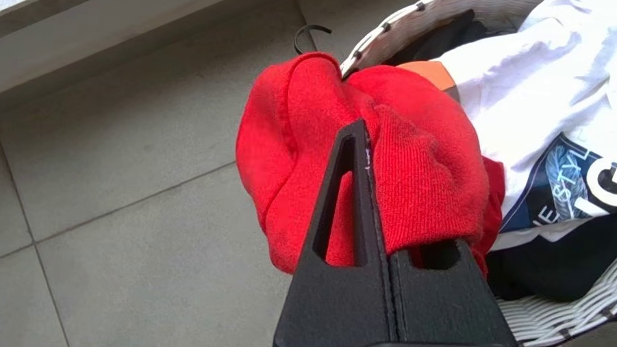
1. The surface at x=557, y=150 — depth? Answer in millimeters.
412 mm
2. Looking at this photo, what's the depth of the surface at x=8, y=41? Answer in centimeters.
63 cm
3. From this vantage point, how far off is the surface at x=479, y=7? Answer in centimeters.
46 cm
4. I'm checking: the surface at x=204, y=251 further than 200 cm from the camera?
No
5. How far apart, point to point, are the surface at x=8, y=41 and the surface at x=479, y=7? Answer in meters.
0.63 m
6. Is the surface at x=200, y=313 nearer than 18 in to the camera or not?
No
